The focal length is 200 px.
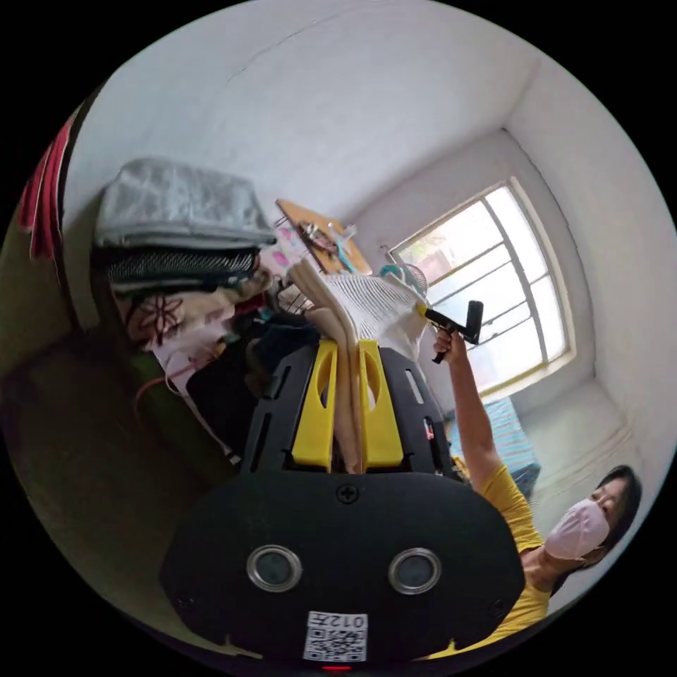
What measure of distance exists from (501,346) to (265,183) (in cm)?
323.8

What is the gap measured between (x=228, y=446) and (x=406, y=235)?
2.60 m

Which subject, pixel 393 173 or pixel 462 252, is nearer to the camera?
pixel 393 173

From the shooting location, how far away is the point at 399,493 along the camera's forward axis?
0.05 m

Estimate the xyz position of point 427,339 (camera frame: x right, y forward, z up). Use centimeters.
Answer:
(112.3, 244.5, 7.1)

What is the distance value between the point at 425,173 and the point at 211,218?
2.60 m

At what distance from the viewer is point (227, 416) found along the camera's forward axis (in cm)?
28.4

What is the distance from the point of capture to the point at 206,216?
12.46 inches

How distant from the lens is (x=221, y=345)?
62.7 cm

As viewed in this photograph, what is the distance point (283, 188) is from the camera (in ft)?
3.36

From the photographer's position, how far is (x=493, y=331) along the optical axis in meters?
2.28

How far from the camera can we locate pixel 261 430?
2.74 inches

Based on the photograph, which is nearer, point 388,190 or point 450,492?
point 450,492

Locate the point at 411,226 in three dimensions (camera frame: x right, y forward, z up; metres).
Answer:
(0.851, 2.082, 1.437)

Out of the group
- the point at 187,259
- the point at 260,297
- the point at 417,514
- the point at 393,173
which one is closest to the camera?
the point at 417,514

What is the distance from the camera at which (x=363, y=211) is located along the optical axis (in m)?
2.16

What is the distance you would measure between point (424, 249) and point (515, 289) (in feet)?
4.44

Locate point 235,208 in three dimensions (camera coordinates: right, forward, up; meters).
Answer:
(-0.268, 0.386, 0.343)

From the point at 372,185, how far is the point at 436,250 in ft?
3.77

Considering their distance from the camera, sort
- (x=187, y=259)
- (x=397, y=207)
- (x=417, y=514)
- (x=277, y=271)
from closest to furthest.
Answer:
1. (x=417, y=514)
2. (x=187, y=259)
3. (x=277, y=271)
4. (x=397, y=207)

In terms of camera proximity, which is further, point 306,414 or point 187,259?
point 187,259

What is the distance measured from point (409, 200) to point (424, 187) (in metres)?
0.25

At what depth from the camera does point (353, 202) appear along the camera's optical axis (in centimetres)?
181.0
